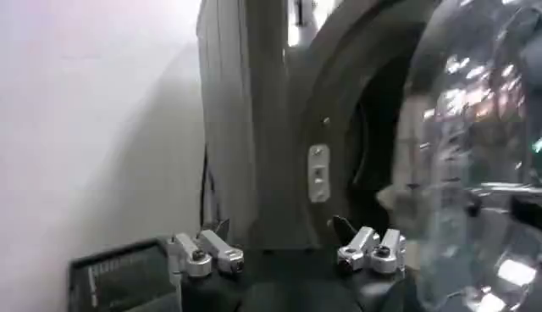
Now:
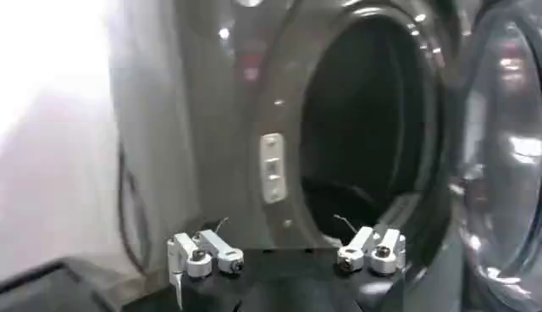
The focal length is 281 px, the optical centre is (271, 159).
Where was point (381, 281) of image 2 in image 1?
on the gripper
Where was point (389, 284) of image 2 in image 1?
on the gripper
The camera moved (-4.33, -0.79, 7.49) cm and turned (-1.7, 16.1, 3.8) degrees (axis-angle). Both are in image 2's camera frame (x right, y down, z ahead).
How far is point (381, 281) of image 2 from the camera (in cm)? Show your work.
In image 1: it moves with the camera, so can't triangulate
Estimated depth ~ 13.2 cm
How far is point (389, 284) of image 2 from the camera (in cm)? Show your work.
In image 1: it moves with the camera, so can't triangulate
Estimated depth ~ 13.0 cm
